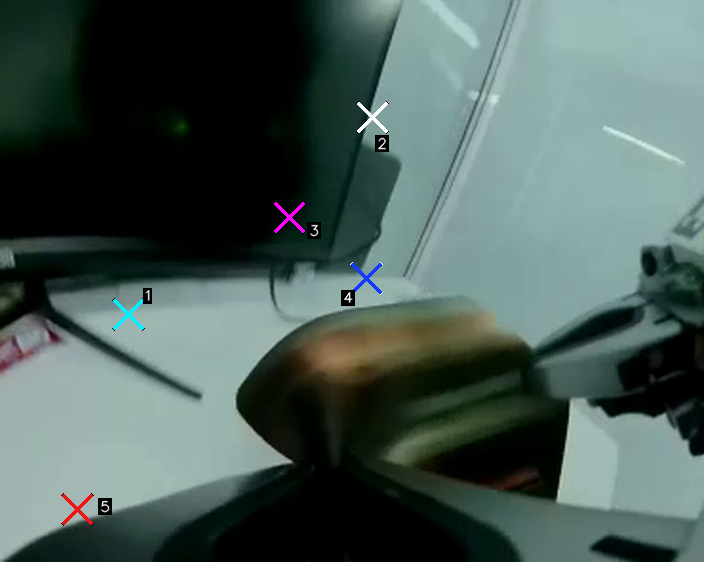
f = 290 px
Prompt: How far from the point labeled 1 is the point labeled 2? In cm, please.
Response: 49

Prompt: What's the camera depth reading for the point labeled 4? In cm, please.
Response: 65

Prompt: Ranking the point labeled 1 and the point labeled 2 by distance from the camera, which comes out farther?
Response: point labeled 2

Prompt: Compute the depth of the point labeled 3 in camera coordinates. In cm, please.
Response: 27

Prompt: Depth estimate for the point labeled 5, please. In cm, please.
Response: 10

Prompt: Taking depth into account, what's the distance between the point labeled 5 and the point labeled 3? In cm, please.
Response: 29

